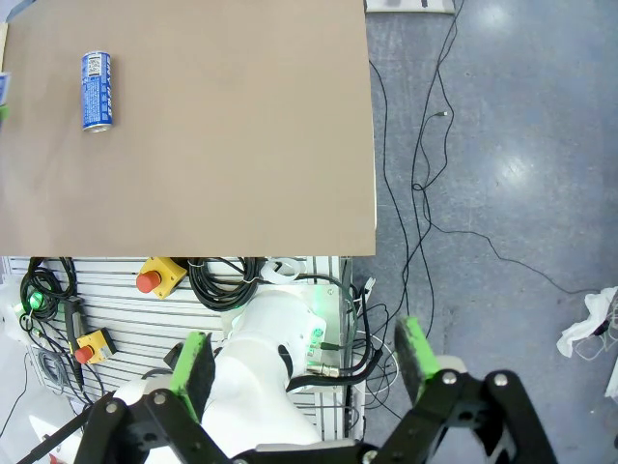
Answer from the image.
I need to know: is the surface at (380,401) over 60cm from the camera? yes
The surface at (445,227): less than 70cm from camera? no
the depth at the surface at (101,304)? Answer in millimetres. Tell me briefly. The depth of the surface at (101,304) is 746mm.
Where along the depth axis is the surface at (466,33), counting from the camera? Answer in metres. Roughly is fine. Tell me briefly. The surface at (466,33) is at a depth of 1.13m.
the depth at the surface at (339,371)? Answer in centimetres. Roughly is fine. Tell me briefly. Seen from the camera, the surface at (339,371) lies at a depth of 64cm.
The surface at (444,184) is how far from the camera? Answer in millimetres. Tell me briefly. From the viewpoint of this photo, the surface at (444,184) is 1271mm away.
